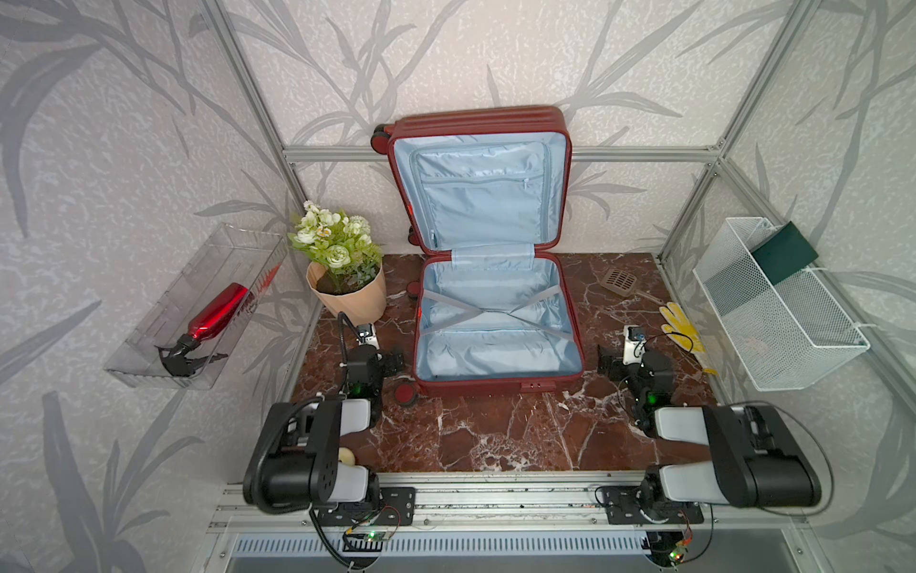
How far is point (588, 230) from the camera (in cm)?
118.7
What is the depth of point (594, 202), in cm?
111.6
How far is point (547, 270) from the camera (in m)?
1.107
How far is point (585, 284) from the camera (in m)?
1.155
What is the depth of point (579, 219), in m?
1.160
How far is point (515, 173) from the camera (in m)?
0.858
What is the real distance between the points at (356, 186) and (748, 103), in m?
1.052
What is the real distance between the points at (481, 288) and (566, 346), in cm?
34.4
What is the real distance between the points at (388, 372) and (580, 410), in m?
0.493
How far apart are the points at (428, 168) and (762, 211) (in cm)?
78.8
